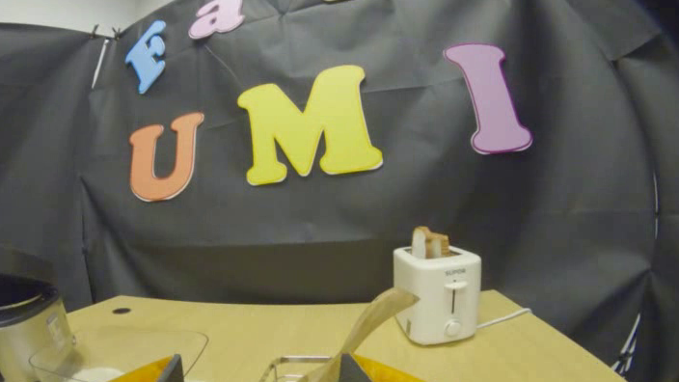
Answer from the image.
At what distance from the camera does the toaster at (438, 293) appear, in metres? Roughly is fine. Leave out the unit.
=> 0.48
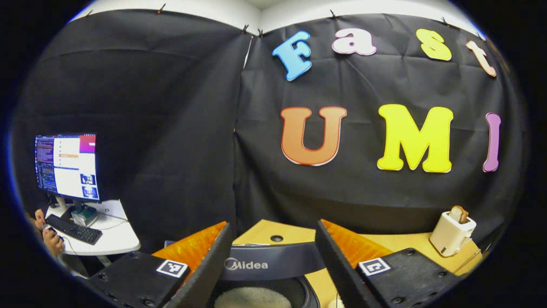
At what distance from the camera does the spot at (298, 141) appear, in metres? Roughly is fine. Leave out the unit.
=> 0.72
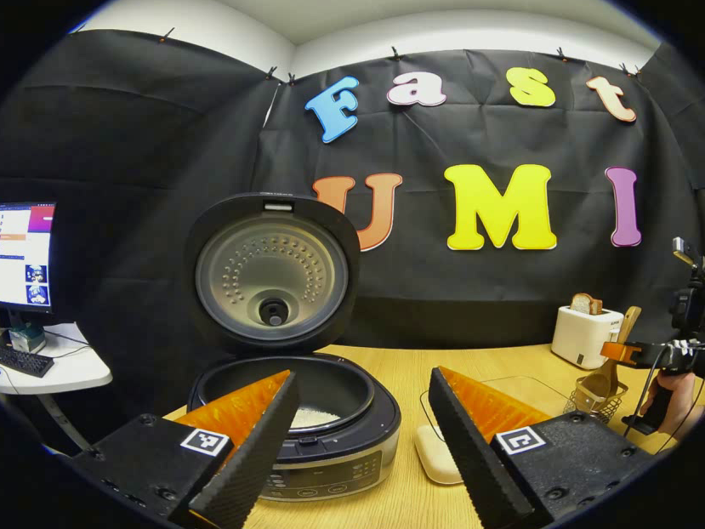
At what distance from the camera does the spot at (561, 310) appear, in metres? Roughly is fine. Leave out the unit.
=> 0.55
